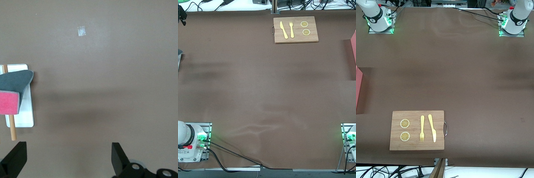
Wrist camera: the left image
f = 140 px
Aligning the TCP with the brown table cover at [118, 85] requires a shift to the right.
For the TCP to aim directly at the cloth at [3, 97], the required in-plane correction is 8 in to the left and 1 in up.
